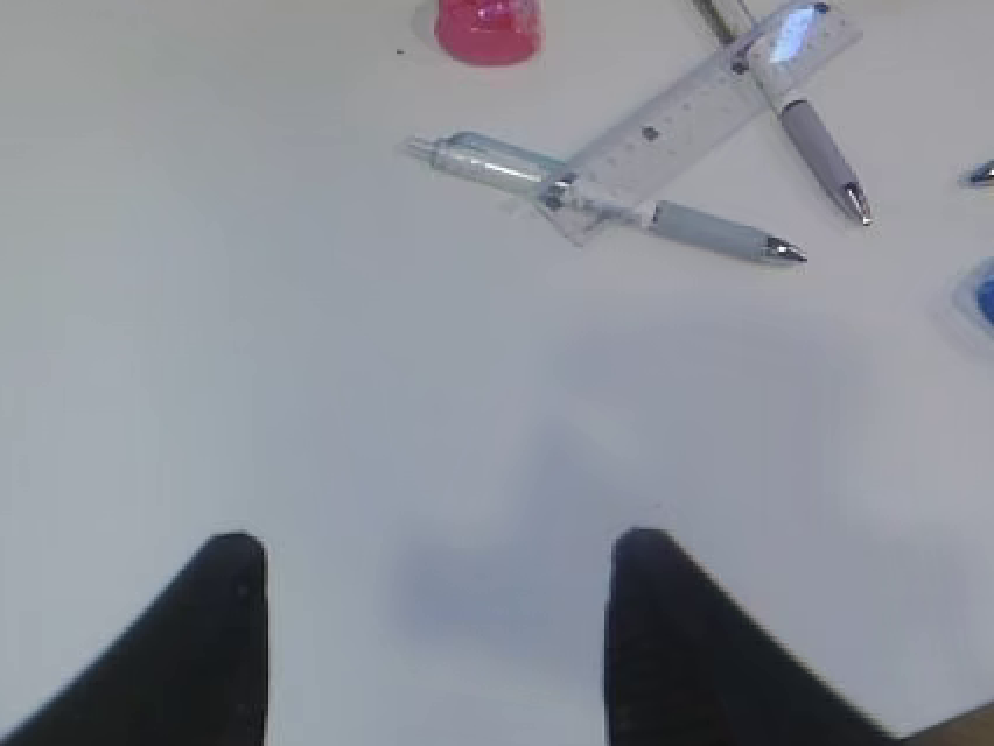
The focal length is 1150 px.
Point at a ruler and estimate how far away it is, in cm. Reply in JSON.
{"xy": [673, 129], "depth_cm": 43.2}
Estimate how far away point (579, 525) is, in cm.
36.2
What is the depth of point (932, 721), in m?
0.34
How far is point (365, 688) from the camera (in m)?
0.34
